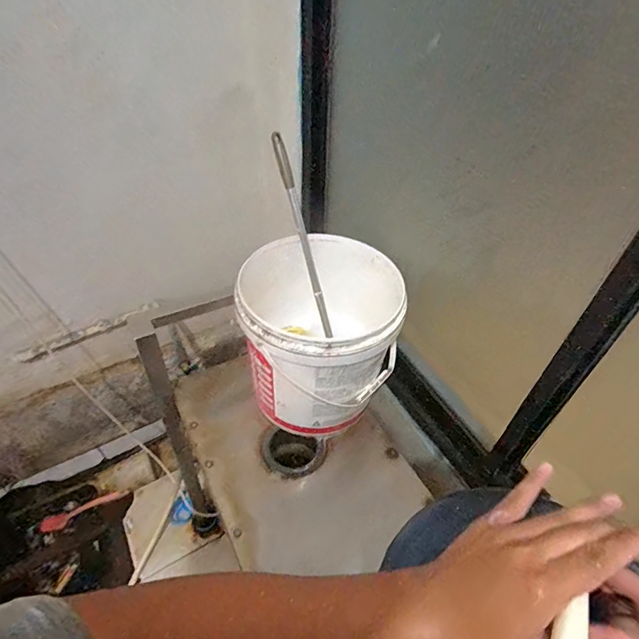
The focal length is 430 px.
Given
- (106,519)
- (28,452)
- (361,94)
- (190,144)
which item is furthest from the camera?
(106,519)

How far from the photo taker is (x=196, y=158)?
1.124 meters

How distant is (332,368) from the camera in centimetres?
72.1

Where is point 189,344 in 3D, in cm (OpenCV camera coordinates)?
(-40.2, 7.8, 132.0)

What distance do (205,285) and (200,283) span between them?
19mm

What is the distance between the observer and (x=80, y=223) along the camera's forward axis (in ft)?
3.479

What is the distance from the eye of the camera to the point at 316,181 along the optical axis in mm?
1039

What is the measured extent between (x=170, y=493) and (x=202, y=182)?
39.52 inches

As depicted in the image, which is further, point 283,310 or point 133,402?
point 133,402

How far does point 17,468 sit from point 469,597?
4.867 feet

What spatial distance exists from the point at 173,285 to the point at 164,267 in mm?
64

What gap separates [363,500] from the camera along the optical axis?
2.743 ft

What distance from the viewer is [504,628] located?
0.289 m

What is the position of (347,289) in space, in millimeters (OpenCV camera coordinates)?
(58, -63, 887)

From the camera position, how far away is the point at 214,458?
33.57 inches

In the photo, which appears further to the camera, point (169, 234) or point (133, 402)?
point (133, 402)

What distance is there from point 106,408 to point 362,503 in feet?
3.082

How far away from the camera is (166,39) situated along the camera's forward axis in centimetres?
91.8

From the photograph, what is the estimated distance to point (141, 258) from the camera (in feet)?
3.984

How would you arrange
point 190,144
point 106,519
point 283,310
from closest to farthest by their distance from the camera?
point 283,310, point 190,144, point 106,519

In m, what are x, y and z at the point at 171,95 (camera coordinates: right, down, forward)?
(-0.362, -0.548, 1.042)

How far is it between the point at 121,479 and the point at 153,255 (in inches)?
33.40

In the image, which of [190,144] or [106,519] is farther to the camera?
[106,519]
